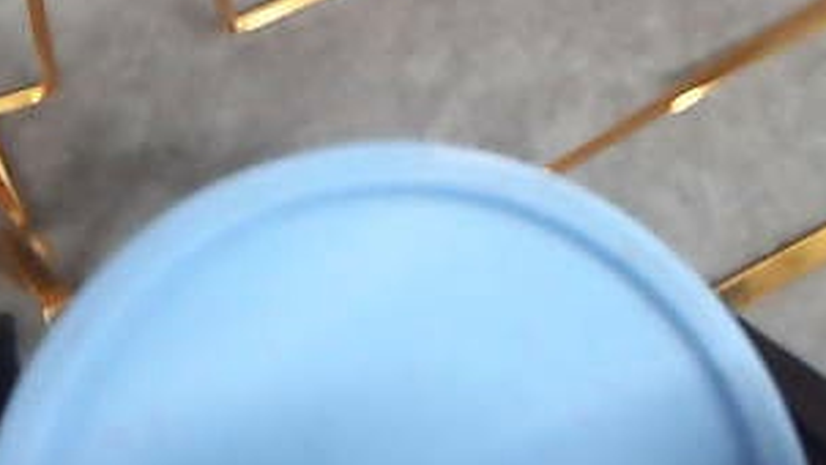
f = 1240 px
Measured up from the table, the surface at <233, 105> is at 0 millimeters.
